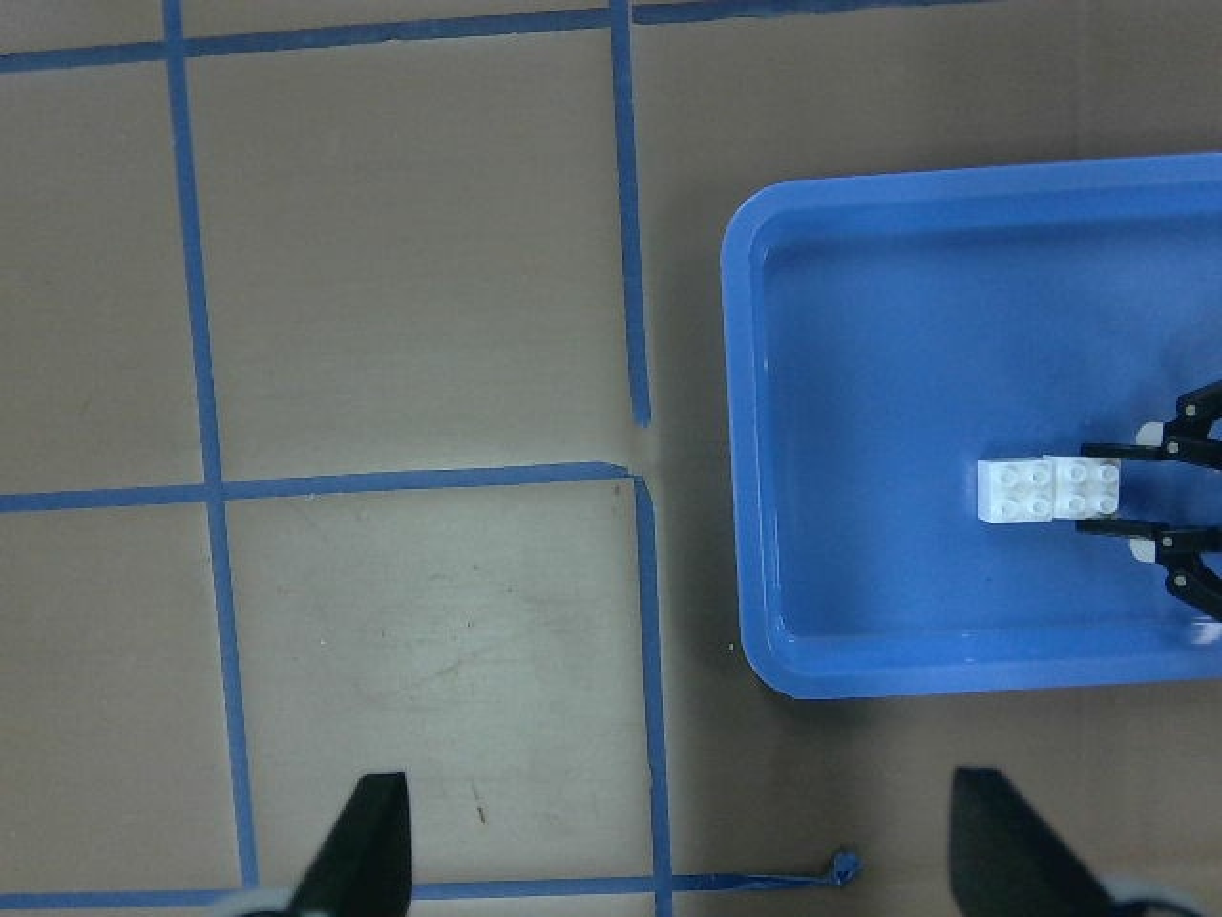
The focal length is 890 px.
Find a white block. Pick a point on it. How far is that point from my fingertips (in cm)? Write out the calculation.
Where the fingertips would meet: at (684, 779), depth ≈ 16.0 cm
White block: at (1016, 488), depth ≈ 46.3 cm
Forward = object depth − fingertip depth = 46.3 − 16.0 = 30.3 cm
Right of the fingertips ≈ 19.7 cm
Down from the fingertips ≈ -4.4 cm
Straight-line distance = √(forward² + right² + down²) = √(30.3² + 19.7² + (-4.4)²) = 36.4 cm
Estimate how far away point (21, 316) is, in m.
0.496
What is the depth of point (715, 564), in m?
0.494
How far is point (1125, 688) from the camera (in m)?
0.491
